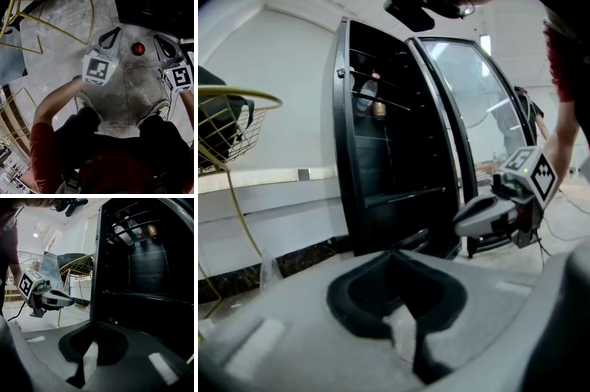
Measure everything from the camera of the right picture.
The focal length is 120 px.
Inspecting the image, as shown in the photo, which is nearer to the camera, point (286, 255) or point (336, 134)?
point (336, 134)

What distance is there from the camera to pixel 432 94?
13.66 inches

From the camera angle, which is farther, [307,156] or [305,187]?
[307,156]

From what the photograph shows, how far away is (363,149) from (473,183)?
0.460m

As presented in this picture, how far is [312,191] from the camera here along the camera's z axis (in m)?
0.463

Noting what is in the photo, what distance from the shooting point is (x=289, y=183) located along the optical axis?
377 millimetres

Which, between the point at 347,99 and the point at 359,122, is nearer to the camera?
the point at 347,99

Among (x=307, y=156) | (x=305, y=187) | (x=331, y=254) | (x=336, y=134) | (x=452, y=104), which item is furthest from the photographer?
(x=307, y=156)

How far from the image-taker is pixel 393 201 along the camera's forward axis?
10.65 inches

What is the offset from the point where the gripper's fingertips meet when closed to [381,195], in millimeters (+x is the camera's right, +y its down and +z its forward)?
(-55, -54, 425)

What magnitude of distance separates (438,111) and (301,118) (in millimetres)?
838

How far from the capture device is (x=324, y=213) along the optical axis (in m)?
0.513

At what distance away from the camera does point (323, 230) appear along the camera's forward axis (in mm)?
504

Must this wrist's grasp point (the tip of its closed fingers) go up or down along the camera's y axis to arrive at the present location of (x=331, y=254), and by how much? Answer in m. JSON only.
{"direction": "down", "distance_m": 0.261}

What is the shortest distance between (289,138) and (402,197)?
0.782 meters

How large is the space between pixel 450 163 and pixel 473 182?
9.6 cm

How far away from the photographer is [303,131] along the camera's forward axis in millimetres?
577

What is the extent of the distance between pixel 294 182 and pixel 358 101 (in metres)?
0.451

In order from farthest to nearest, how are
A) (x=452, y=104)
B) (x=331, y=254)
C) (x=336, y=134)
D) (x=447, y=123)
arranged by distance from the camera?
1. (x=331, y=254)
2. (x=447, y=123)
3. (x=452, y=104)
4. (x=336, y=134)

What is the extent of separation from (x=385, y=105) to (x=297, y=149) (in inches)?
23.25

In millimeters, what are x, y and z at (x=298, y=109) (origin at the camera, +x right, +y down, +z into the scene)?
(-645, -604, 528)

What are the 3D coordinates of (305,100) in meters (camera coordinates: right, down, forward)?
(-0.636, -0.700, 0.552)

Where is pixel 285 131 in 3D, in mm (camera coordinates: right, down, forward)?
(-659, -397, 483)

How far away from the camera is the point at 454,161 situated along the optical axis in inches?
14.59

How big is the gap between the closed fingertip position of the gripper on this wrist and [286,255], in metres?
0.549

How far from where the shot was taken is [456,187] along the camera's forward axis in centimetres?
37.1

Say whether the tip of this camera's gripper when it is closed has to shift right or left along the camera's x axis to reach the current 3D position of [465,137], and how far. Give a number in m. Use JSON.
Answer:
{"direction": "right", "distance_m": 0.228}
